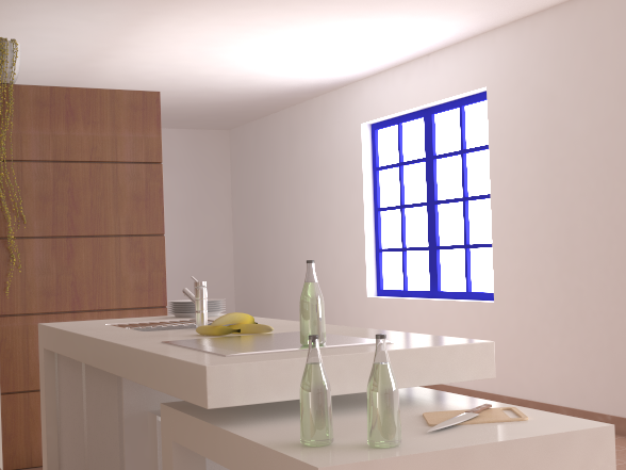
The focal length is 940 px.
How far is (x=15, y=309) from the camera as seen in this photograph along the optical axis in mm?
4901

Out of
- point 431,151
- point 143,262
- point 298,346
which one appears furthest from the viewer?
point 431,151

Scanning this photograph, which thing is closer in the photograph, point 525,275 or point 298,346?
point 298,346

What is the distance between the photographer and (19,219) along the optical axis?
493 centimetres

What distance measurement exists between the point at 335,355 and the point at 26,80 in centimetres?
573

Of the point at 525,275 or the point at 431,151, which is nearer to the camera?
the point at 525,275

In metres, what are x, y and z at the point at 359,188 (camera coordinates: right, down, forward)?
(0.39, -0.39, 7.88)

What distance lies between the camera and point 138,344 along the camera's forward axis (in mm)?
2825

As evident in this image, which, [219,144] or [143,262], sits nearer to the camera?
[143,262]

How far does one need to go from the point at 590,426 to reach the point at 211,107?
7.21 meters

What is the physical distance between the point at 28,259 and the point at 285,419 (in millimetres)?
3002

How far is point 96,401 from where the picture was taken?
3.36 meters

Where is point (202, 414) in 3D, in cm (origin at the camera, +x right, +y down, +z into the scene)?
(-29, 46, 244)

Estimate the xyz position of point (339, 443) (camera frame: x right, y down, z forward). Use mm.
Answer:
(55, 441, 1984)

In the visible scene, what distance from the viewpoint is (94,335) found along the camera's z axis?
329 cm

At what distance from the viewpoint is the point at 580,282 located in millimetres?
5505

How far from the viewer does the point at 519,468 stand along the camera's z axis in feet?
6.45

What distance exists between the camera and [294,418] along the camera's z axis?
7.63 ft

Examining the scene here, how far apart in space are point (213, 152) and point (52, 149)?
5.44m

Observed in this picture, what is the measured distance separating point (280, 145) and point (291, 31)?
10.7 ft

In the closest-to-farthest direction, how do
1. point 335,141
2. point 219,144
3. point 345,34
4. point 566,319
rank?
point 566,319 → point 345,34 → point 335,141 → point 219,144

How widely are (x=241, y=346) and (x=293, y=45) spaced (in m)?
4.21

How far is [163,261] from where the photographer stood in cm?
526
